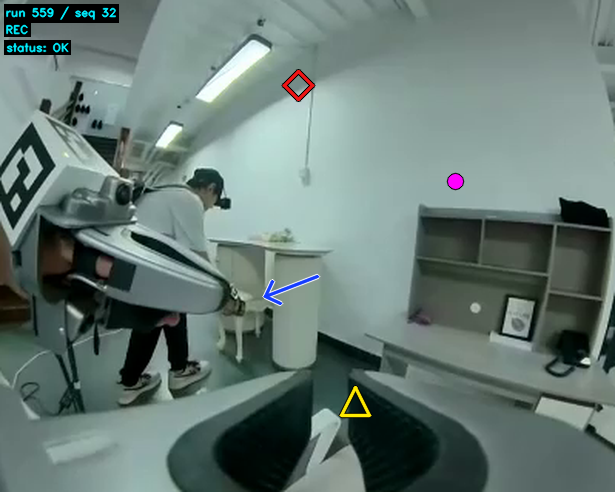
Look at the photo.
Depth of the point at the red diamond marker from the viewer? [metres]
I'd say 1.98 m.
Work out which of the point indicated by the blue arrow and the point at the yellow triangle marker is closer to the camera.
That's the point at the yellow triangle marker.
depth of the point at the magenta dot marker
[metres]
The depth is 1.06 m.
